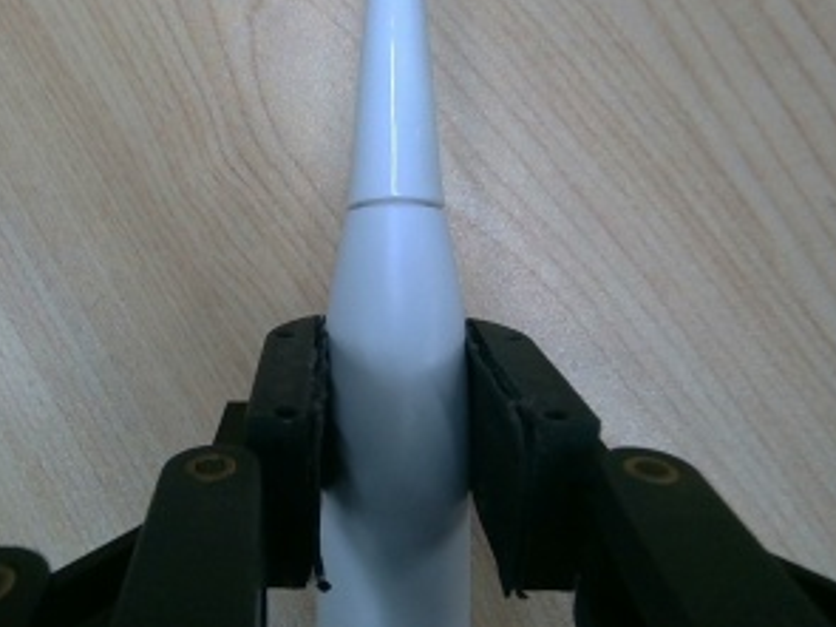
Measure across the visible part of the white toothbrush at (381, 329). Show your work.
Actual size ≈ 2.0 cm
Endpoints: (327, 329), (463, 329)
Apparent size = 463 − 327 = 136 px
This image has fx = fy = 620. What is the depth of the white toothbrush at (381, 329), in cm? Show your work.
Distance from the camera = focal length × actual size ÷ apparent size = 620 × 2.0 ÷ 136 = 9.1 cm
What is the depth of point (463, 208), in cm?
11.2
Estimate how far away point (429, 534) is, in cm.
8.7
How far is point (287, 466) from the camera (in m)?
0.075
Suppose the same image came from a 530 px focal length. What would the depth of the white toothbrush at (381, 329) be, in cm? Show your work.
Distance from the camera = focal length × actual size ÷ apparent size = 530 × 2.0 ÷ 136 = 7.8 cm
